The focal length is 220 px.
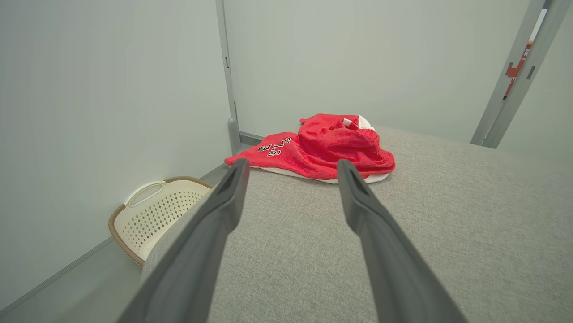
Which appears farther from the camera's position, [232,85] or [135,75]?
[232,85]

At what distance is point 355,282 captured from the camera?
8.24 inches

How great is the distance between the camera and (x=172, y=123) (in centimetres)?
63.7

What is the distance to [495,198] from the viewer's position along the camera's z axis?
0.287m

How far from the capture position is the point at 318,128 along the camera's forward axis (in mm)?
438

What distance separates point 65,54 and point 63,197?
0.312m

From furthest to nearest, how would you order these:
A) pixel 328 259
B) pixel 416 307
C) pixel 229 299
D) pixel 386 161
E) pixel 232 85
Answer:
pixel 232 85, pixel 386 161, pixel 328 259, pixel 229 299, pixel 416 307

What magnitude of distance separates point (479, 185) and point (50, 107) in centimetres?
77.6

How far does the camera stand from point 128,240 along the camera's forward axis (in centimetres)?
59.6

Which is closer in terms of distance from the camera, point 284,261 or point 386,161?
point 284,261

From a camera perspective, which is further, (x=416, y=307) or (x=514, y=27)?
(x=514, y=27)

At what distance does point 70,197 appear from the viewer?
0.486m

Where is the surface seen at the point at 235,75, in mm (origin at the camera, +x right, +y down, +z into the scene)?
(-232, -358, 987)

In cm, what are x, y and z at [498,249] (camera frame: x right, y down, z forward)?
(23.0, 10.3, 22.5)

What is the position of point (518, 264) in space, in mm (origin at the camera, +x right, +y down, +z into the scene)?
(238, 114, 210)

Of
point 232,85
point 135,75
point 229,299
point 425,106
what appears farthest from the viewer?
point 232,85

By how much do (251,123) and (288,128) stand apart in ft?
0.701

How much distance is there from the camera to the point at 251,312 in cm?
19.3

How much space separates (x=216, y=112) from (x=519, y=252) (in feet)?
2.535

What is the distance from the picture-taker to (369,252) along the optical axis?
0.071 metres

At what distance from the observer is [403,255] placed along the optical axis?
0.199ft

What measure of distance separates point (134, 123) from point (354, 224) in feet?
2.096

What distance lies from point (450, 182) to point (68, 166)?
746mm
